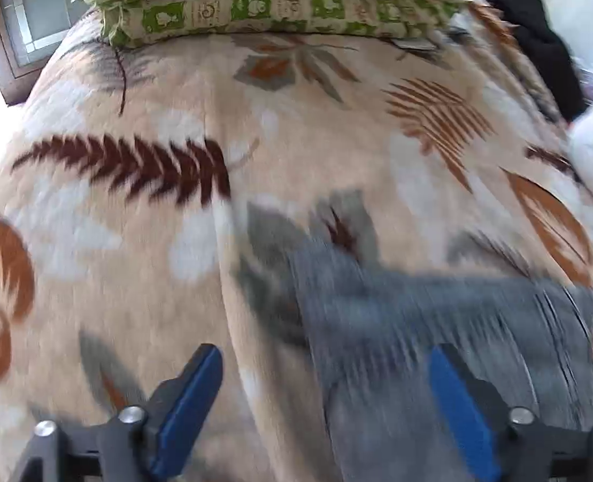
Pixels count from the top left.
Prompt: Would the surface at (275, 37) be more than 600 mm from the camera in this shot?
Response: No

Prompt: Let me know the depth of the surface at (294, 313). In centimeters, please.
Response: About 19 cm

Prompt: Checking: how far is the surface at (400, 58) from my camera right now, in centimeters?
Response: About 35 cm

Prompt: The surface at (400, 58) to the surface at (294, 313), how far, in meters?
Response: About 0.35 m

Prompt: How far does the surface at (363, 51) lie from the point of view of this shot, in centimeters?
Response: About 34 cm

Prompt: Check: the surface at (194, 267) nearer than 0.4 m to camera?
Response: Yes

